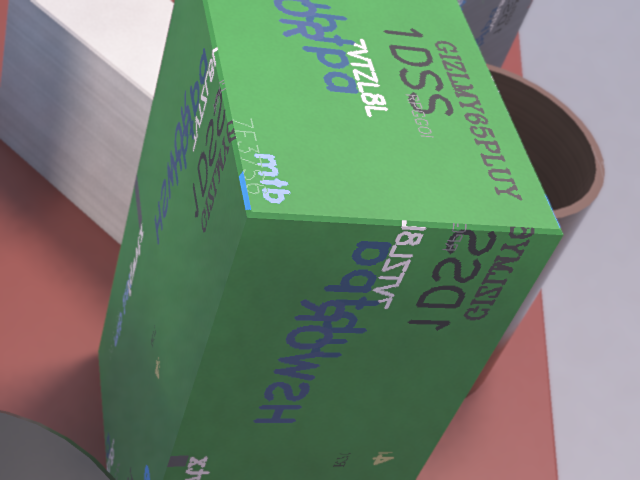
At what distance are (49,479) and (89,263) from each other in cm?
18.3

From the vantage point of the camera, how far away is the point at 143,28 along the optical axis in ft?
1.268

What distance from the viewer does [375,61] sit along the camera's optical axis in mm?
248

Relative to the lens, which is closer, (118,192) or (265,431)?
(265,431)

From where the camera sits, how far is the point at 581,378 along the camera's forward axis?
5.181 feet

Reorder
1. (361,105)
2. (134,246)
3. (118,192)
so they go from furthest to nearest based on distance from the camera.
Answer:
(118,192), (134,246), (361,105)

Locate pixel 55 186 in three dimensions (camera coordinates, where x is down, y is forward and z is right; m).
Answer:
(-0.020, 0.420, -0.098)

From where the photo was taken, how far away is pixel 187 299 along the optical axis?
0.815 feet

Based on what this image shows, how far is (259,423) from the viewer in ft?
0.835

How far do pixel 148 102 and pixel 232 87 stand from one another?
0.467ft

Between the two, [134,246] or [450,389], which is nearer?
[450,389]

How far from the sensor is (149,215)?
0.973ft

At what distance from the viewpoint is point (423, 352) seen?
0.246m

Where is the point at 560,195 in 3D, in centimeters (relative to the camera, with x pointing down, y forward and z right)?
(-1.5, 38.2, 8.1)

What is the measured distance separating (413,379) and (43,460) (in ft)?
0.269

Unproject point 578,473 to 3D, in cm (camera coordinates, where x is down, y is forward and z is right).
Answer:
(30.1, 145.9, 33.3)

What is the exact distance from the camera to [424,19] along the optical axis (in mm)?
266

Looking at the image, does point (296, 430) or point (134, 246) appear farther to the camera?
point (134, 246)

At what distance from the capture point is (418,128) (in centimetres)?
23.6

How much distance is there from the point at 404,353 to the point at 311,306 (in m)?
0.029

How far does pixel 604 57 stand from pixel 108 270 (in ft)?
6.378

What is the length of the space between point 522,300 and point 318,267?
4.8 cm

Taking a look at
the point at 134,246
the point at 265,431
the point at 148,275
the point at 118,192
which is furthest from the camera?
the point at 118,192
